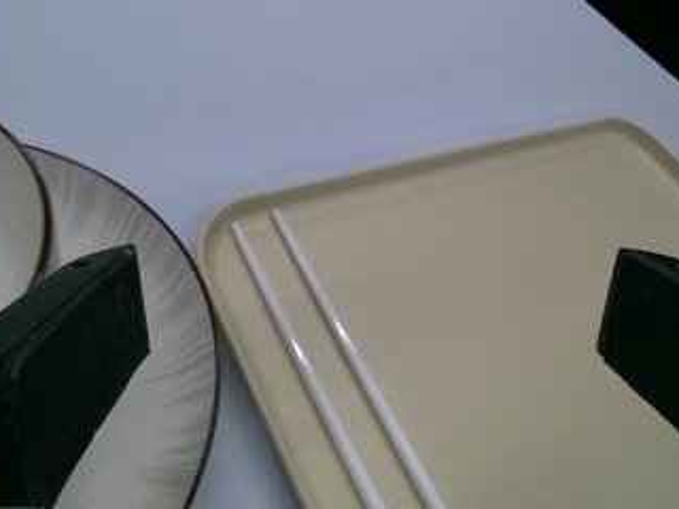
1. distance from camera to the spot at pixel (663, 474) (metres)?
I'd say 0.214 m.
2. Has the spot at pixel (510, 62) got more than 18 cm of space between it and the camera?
Yes.
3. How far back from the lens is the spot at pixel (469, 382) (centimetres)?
Around 20.5 cm.
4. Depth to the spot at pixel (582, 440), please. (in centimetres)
Estimated at 20.9 cm.
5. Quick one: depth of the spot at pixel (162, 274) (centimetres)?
It's 16.8 cm away.
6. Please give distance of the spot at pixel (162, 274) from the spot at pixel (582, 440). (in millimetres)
Around 195 mm.
